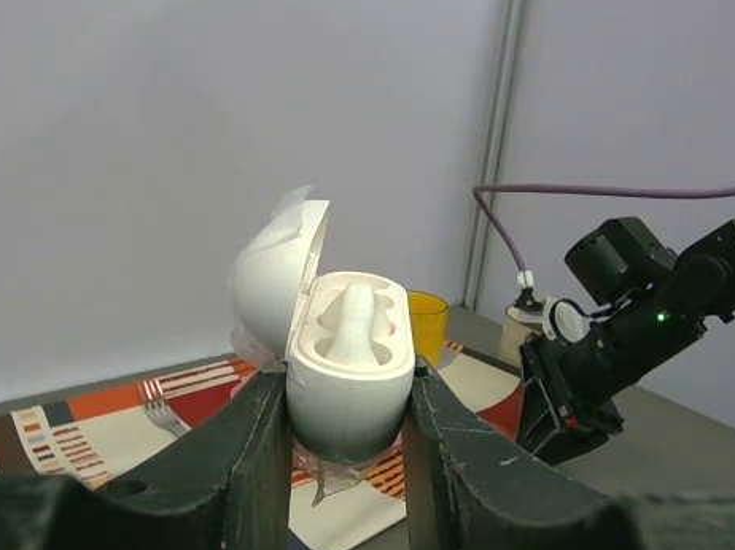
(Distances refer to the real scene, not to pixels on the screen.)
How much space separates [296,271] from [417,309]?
68.3 cm

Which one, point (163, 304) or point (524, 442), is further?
point (163, 304)

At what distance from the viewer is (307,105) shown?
31.52 inches

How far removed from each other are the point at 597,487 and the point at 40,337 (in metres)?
0.595

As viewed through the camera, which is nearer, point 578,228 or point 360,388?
point 360,388

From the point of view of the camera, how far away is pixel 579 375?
54.1 centimetres

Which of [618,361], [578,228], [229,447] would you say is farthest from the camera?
[578,228]

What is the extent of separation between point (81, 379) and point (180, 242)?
0.195 meters

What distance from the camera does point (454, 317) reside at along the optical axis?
1.002 m

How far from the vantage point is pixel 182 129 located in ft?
2.306

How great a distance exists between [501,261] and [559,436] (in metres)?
0.544

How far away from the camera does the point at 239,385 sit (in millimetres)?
693

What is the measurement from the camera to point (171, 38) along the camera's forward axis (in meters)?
0.666

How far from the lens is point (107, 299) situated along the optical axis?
0.699m

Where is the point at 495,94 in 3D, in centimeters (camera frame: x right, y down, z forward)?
(20.2, -28.6, 100.0)

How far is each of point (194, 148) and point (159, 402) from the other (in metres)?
0.293

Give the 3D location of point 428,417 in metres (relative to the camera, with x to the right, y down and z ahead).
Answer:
(0.010, 0.024, 0.103)

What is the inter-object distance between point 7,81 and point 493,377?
616 millimetres

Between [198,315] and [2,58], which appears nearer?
[2,58]

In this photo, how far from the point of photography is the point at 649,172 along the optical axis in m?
0.845

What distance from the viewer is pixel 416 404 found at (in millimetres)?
112

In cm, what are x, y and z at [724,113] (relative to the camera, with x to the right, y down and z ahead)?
(43.1, -19.5, 76.5)

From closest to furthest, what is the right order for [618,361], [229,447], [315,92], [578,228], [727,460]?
[229,447] → [618,361] → [727,460] → [315,92] → [578,228]
